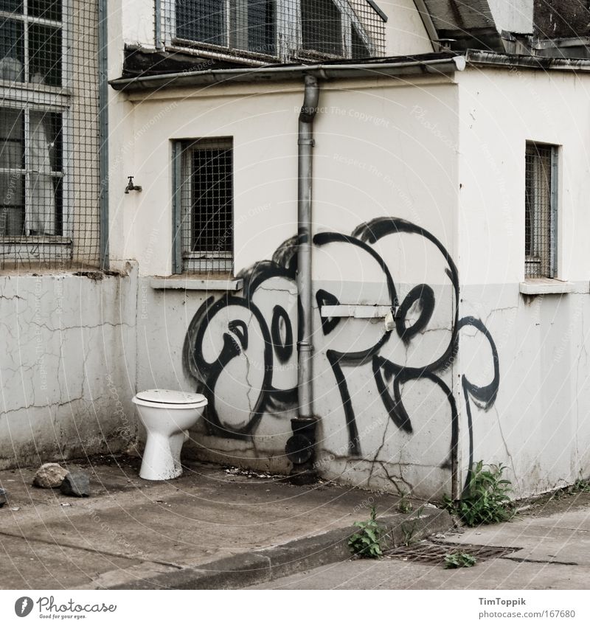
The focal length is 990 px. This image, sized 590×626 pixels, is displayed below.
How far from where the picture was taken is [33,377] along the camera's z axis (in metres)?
8.33

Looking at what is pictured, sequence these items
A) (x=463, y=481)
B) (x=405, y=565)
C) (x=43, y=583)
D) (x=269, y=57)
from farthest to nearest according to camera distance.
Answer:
(x=269, y=57), (x=463, y=481), (x=405, y=565), (x=43, y=583)

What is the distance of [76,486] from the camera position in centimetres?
751

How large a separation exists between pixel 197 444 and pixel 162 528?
2.16m

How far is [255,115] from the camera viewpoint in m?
8.46

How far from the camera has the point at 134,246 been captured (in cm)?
913

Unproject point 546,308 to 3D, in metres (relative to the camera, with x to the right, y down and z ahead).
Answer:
(2.22, -0.04, 8.71)

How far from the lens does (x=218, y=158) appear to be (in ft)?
29.1

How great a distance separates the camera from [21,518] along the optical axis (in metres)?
6.86

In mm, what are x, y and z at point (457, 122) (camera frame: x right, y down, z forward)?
(1241, -1452, 7539)

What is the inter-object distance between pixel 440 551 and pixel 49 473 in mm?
3087

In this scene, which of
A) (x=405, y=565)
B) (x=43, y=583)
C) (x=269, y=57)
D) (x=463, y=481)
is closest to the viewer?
(x=43, y=583)

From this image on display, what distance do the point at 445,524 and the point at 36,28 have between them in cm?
549

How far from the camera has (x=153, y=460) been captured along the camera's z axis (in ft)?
27.0

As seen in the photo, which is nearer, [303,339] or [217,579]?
[217,579]

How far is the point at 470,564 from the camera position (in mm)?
6480

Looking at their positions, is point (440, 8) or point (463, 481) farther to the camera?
point (440, 8)

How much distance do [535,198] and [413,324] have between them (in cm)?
196

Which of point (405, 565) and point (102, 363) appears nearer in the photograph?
point (405, 565)

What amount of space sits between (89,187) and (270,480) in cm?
318

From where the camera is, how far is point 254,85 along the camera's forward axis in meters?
8.41

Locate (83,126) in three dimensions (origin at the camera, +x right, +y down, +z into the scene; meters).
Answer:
(-1.94, -1.71, 9.07)

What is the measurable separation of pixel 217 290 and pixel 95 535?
9.16 feet
